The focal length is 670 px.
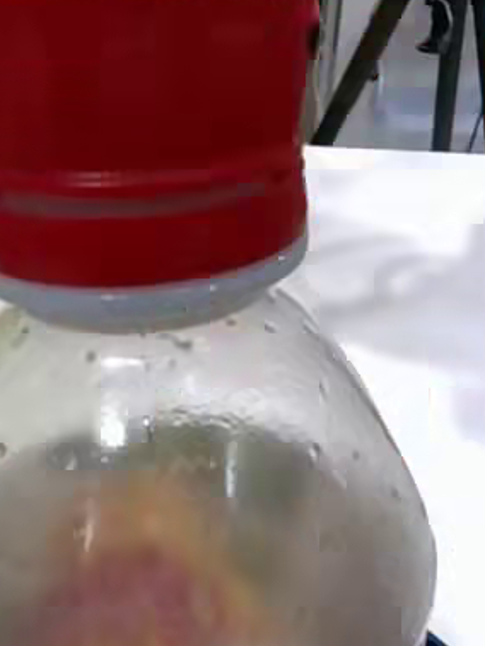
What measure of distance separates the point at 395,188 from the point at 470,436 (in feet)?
1.116

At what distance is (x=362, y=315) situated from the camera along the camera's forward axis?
43.4cm

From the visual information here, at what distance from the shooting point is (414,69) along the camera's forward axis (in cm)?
224.7

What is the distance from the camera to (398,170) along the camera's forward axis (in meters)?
0.670

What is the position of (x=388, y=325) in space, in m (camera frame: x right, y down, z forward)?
(0.089, 0.003, 0.424)

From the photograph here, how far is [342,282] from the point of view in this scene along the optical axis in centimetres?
47.0

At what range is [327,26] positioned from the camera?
265.0cm

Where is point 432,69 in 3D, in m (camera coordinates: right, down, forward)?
(0.583, -0.778, 2.221)

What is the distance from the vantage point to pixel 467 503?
0.294 meters

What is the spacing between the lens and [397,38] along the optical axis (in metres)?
2.214

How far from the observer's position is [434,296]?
1.500 feet

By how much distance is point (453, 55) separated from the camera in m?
1.271

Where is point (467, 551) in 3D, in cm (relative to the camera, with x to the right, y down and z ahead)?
(9.0, 9.2, 27.1)
